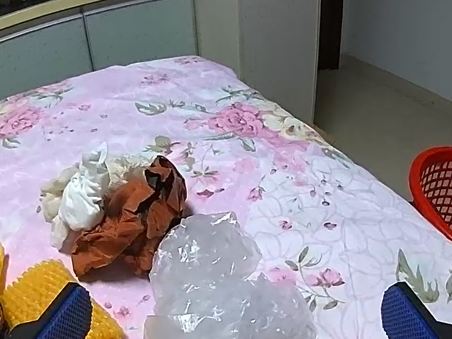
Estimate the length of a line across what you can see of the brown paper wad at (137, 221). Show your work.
Actual size ≈ 7.9 cm
Edges: (104, 268), (175, 169)
Size in pixels = √((175 - 104)² + (268 - 169)²) = 122 px
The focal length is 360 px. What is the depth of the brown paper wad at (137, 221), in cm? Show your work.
Distance from the camera = focal length × actual size / size in pixels = 360 × 7.9 / 122 = 23.3 cm
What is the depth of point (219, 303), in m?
0.14
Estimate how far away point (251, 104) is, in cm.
42.3
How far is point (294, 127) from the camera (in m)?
0.38
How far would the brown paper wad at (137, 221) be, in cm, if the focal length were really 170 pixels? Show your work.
Distance from the camera = focal length × actual size / size in pixels = 170 × 7.9 / 122 = 11.0 cm
